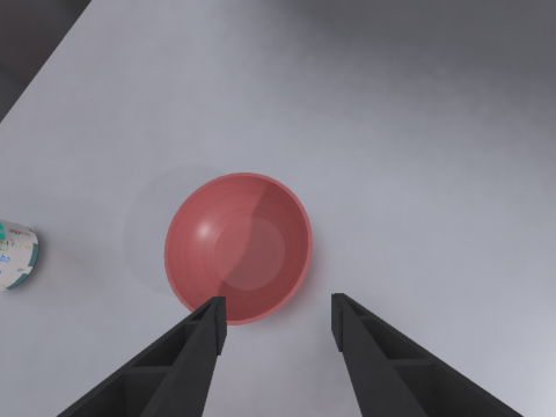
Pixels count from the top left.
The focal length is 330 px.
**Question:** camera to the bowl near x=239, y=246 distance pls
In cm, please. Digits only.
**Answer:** 28.2

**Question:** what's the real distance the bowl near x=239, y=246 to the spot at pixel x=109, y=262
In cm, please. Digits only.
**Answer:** 12.8

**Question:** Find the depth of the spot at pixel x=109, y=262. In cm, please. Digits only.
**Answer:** 30.7

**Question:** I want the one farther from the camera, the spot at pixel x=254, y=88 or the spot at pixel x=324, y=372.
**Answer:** spot at pixel x=254, y=88

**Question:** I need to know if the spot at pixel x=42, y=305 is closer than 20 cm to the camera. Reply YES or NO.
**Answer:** NO

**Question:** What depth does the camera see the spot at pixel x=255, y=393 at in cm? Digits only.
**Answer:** 24.7

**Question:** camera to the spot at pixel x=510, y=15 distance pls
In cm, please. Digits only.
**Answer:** 30.3

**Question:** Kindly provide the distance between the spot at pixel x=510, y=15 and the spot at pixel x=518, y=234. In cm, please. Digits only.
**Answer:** 21.0

